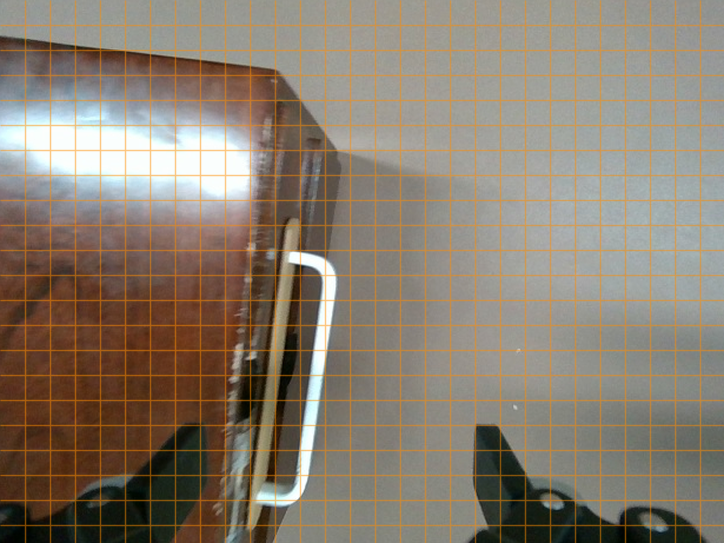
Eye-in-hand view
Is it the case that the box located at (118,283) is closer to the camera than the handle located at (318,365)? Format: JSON {"result": true}
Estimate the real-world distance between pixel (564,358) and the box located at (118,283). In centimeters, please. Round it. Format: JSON {"result_cm": 38}
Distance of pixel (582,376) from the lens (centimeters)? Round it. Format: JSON {"result_cm": 42}
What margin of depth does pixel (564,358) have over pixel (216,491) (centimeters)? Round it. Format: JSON {"result_cm": 19}
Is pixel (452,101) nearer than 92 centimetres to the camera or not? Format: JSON {"result": true}
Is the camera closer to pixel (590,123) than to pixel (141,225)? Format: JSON {"result": false}
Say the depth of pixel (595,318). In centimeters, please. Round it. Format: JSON {"result_cm": 42}
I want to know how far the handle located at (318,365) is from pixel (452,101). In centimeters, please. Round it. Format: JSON {"result_cm": 28}
